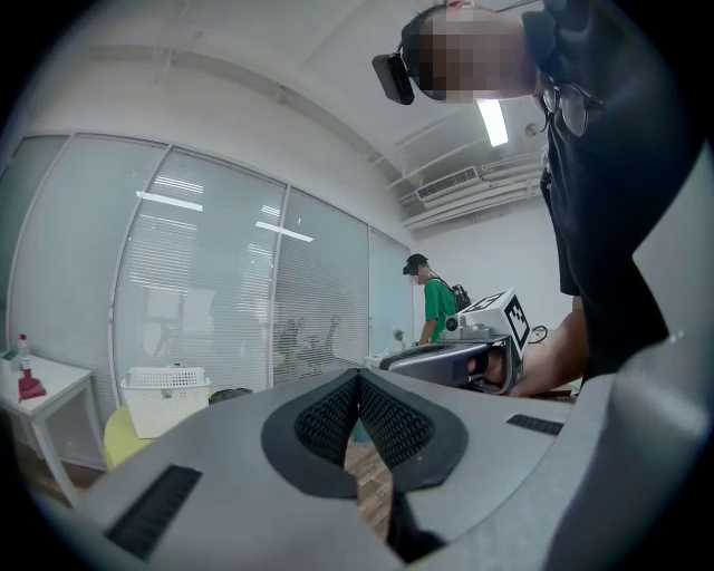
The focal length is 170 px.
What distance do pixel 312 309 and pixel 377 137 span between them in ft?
7.35

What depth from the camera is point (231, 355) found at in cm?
93.0

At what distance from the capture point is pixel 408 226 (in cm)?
267.9

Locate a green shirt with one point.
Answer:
(435, 312)

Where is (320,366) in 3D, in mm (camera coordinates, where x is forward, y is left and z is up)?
(1360, 321, -699)

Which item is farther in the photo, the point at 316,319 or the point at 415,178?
the point at 415,178

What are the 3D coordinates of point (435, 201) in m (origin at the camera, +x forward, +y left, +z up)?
(2.166, -1.125, 1.225)

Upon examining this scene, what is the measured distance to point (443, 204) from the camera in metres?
2.18

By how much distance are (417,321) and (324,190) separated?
7.205 feet

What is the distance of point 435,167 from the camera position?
215.5 centimetres

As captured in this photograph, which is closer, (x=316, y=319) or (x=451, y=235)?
(x=316, y=319)

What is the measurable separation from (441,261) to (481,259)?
23.97 inches

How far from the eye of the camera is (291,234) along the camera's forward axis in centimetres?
134.5

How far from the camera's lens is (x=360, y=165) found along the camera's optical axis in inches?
84.58

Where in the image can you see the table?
[116, 437]

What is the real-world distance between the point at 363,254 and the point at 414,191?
181.0 cm

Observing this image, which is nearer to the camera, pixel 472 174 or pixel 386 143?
pixel 472 174

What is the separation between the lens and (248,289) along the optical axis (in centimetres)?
107.0

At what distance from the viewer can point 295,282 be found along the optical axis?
1317mm
